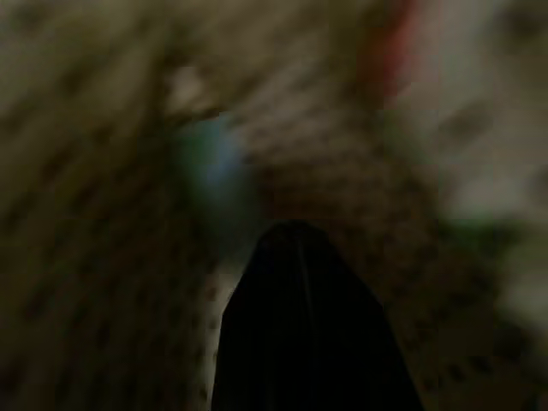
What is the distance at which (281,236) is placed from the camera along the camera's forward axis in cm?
8.3

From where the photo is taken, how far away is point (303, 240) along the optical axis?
0.081 meters
